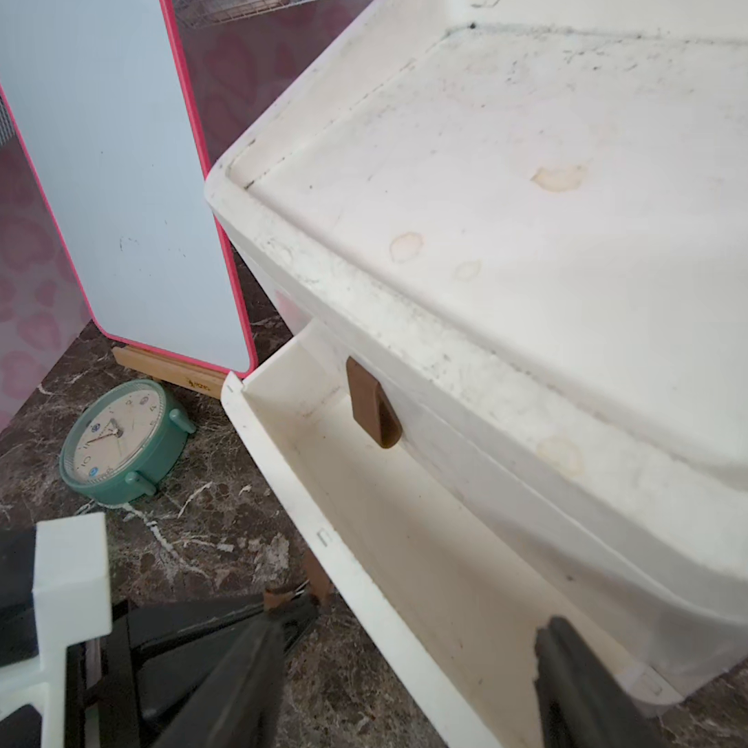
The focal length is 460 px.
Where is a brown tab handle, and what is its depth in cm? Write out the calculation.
Position in the image: (371, 409)
Endpoints: (346, 361), (390, 447)
Size in the image = √((390 - 346)² + (447 - 361)²) = 97 px
Real size ≈ 3.8 cm
Distance from the camera = focal length · real size / size in the image = 460 · 3.8 / 97 = 18.0 cm
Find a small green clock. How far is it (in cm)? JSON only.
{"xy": [128, 438], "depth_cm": 47.7}
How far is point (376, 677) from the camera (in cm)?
31.3
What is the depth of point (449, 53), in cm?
25.2
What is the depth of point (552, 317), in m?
0.13
